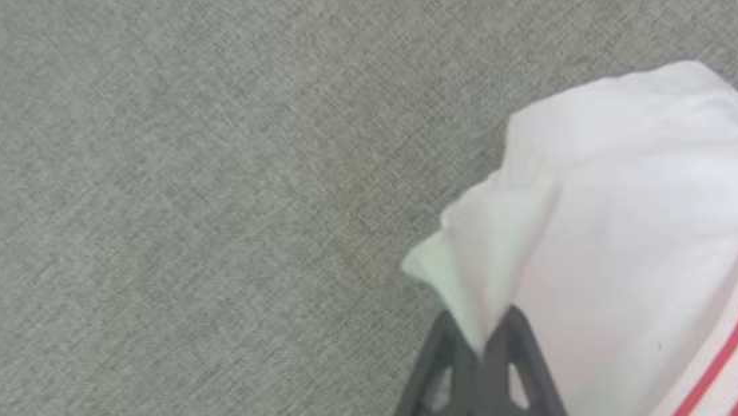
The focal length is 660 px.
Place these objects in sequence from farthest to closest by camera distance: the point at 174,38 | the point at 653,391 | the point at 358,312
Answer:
the point at 174,38, the point at 358,312, the point at 653,391

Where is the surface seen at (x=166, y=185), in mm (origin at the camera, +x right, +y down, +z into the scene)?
(-55, -6, 198)

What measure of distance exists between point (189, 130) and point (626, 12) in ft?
0.419

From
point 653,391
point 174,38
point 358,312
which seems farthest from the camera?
point 174,38

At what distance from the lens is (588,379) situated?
0.507 feet

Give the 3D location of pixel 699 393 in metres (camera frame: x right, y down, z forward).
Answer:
(0.084, 0.047, 0.151)

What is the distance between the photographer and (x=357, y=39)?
0.643 feet

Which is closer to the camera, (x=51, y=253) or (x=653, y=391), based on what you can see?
(x=653, y=391)

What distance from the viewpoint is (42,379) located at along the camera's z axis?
7.62 inches

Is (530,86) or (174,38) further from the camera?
(174,38)

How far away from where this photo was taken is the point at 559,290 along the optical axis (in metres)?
0.158

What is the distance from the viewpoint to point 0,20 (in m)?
0.228

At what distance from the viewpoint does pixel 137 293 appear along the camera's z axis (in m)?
0.193

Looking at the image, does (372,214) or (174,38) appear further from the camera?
(174,38)

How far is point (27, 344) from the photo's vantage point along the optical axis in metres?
0.197

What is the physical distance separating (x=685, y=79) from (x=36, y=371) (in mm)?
194

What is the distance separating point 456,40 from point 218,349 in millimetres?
107

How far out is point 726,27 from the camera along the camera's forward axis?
173 mm

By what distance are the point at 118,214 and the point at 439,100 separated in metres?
0.095

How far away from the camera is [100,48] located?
0.706 feet

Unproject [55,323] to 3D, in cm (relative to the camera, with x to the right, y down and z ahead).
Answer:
(-8.4, 3.2, 19.6)

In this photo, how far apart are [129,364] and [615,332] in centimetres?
13.0

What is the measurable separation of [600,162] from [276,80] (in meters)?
0.094
